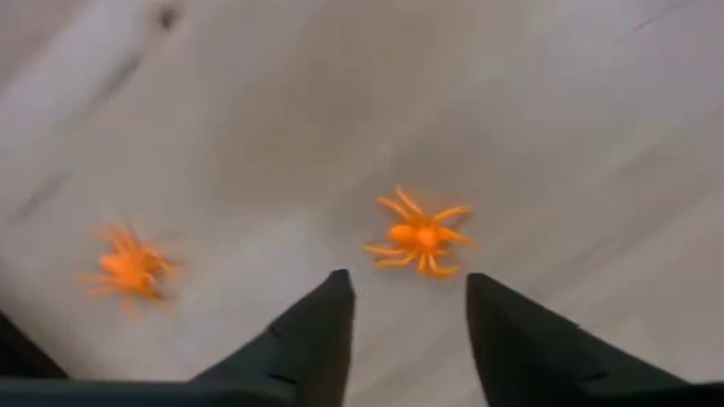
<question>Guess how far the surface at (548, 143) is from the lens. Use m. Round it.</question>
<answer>Its depth is about 0.13 m.</answer>
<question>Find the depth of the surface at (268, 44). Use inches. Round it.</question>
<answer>Around 5 in.</answer>
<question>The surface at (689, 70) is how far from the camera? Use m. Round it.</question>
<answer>It's about 0.12 m away.</answer>
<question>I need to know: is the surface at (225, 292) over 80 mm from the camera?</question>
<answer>yes</answer>
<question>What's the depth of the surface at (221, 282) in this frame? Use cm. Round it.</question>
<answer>14 cm, roughly.</answer>
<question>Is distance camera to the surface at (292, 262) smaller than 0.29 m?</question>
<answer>yes</answer>
